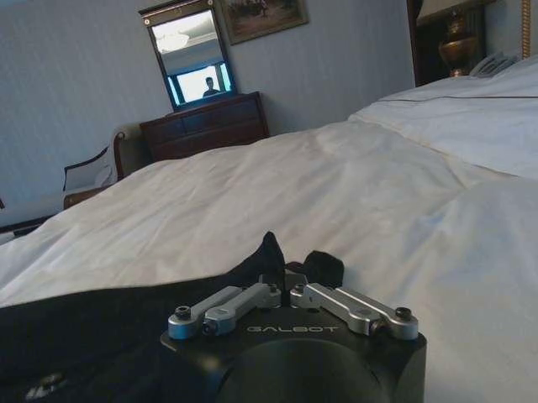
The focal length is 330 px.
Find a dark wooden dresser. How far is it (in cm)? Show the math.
Location: (232, 121)
Edges: (148, 146), (264, 113)
Apparent size = √((264 - 148)² + (146 - 113)²) = 121 px
Physical size ≈ 113.4 cm
Depth = focal length × physical size / apparent size = 330 × 113.4 / 121 = 309.3 cm
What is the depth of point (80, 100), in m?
3.471
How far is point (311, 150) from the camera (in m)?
1.025
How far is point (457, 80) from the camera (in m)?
1.209
